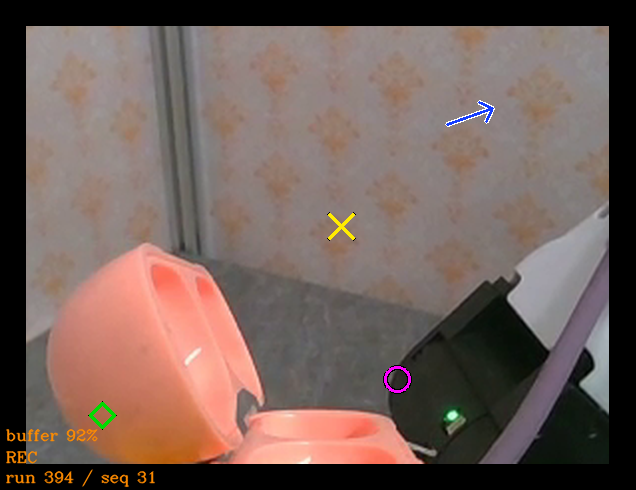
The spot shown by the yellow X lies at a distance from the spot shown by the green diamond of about 82.0cm.
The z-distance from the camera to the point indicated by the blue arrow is 75.1cm.
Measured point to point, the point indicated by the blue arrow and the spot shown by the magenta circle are 52.4cm apart.
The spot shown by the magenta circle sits 27.8cm from the camera.
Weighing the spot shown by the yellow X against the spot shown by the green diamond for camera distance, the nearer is the spot shown by the green diamond.
